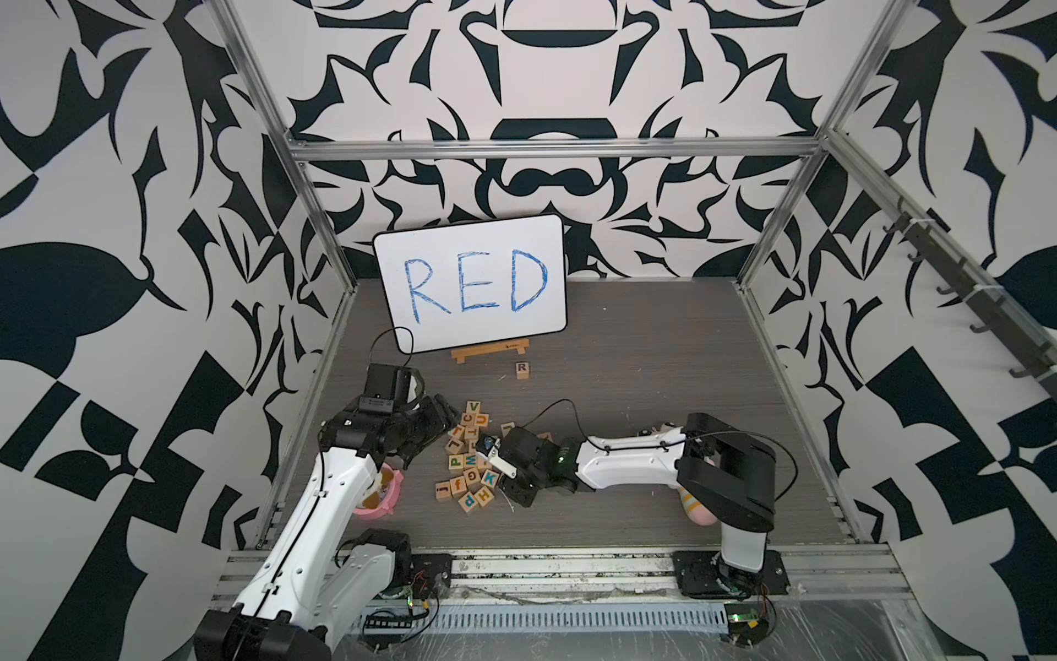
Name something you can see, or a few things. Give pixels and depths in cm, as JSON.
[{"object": "white board reading RED", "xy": [461, 285], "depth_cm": 95.3}, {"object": "wooden board stand", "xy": [460, 354], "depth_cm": 101.5}, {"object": "wooden block blue p", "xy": [467, 502], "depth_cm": 81.6}, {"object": "wooden block brown H", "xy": [483, 496], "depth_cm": 81.9}, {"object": "pink toy bowl", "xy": [380, 498], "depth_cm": 80.0}, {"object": "green circuit board", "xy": [741, 619], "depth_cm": 72.3}]
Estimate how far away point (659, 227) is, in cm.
114.0
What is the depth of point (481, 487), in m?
0.83
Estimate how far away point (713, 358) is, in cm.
108.2
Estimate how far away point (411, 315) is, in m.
0.96
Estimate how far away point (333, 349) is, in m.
1.13
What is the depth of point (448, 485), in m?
0.83
